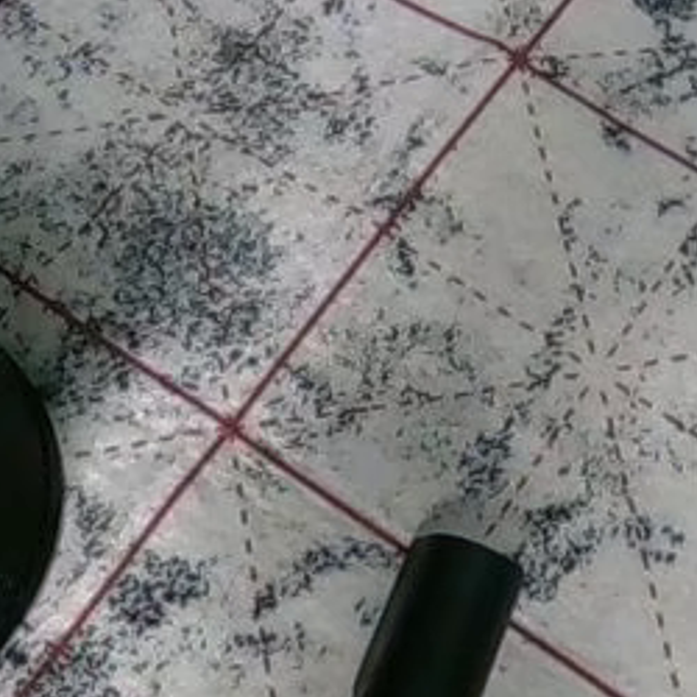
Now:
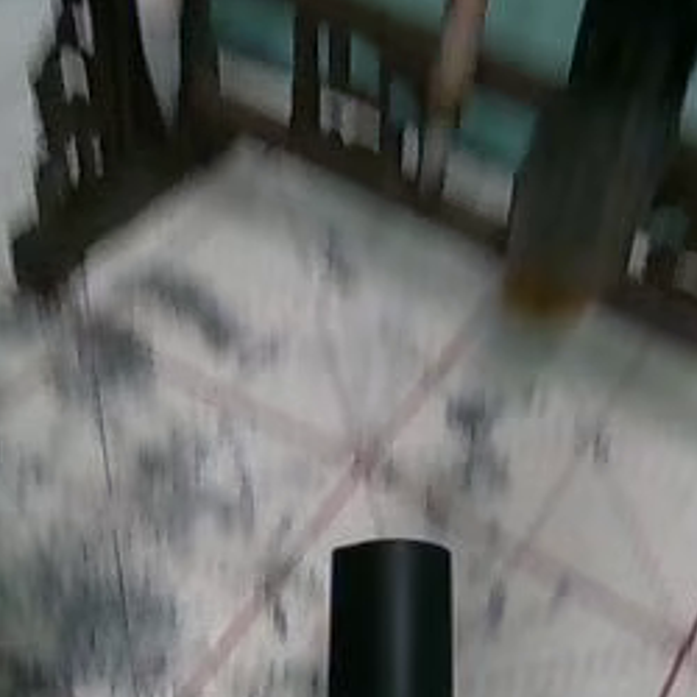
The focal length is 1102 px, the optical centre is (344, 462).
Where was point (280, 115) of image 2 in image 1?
out of view
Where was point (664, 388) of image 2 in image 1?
out of view
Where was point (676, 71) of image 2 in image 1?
out of view
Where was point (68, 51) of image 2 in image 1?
out of view
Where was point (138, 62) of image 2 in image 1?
out of view
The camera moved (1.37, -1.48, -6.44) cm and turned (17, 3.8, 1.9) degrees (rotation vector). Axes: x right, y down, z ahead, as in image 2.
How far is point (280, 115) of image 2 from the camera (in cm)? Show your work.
Match in image 1: out of view, so can't triangulate
Depth ≈ 30.9 cm
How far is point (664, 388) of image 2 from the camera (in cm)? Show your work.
Match in image 1: out of view, so can't triangulate
Depth ≈ 34.0 cm
